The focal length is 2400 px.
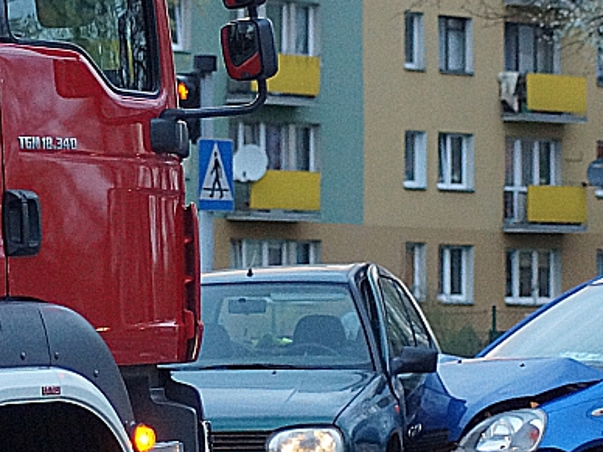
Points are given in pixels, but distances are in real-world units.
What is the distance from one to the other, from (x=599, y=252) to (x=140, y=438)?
5756 centimetres

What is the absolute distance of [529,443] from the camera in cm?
1297

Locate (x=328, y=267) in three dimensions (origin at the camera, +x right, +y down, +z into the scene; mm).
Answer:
(161, 247, 14144)

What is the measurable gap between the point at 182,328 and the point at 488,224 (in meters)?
53.6

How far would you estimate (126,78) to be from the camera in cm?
802

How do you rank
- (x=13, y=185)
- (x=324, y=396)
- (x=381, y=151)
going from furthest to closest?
(x=381, y=151) → (x=324, y=396) → (x=13, y=185)

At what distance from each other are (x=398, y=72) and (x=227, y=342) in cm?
4578

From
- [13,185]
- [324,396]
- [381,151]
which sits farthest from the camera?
[381,151]

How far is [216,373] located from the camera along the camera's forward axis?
43.0ft

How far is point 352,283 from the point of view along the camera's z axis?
13712 millimetres

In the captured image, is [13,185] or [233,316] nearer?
[13,185]

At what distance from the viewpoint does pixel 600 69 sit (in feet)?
208

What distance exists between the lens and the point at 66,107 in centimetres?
768

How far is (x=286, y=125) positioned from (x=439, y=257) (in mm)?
5475

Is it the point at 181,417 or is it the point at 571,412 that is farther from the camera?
the point at 571,412

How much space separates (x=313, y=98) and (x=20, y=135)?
50.2 m

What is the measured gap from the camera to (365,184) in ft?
192

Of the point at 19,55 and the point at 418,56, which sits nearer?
the point at 19,55

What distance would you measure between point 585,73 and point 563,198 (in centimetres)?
358

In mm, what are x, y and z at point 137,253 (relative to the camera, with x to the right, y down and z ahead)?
(-541, 92, 7937)

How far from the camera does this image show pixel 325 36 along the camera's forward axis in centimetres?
5792

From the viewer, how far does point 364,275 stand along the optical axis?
13904 millimetres

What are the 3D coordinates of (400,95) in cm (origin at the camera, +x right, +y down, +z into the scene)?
(244, -323, 5921)
